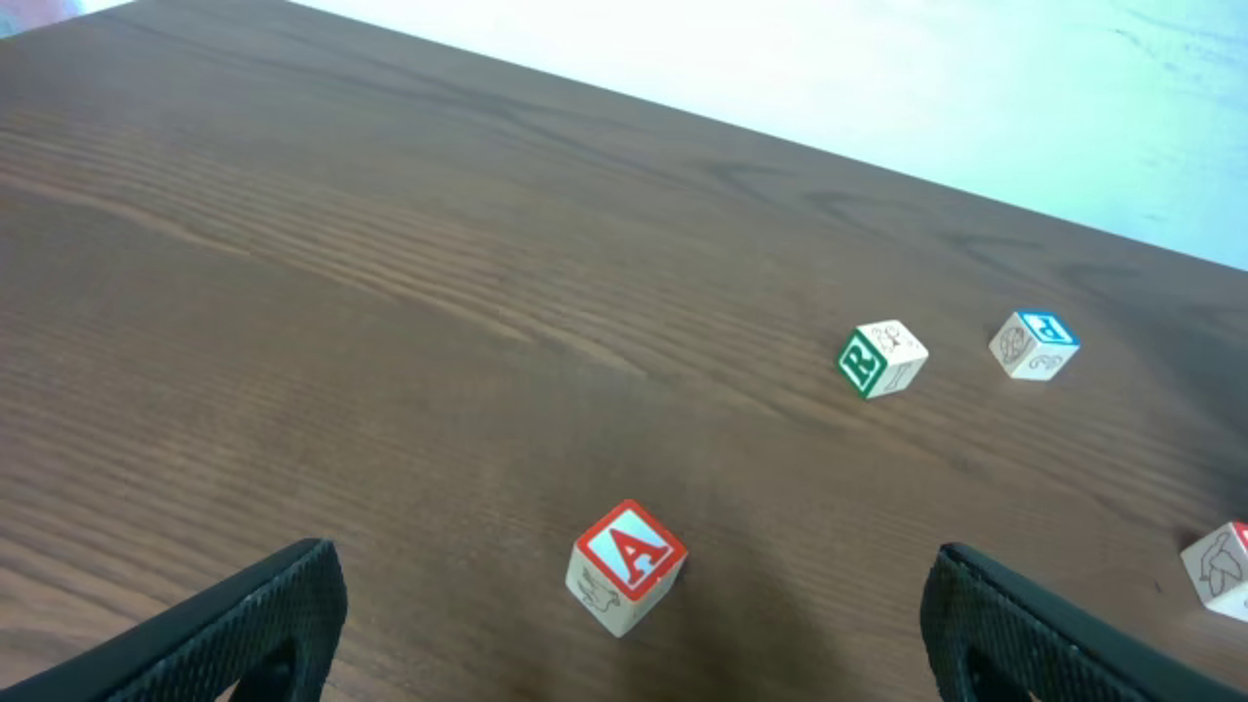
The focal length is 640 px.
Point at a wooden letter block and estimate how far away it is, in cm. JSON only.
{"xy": [1034, 348], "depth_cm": 36.5}
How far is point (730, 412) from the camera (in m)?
0.318
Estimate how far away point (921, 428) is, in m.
0.336
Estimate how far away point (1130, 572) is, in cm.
29.2
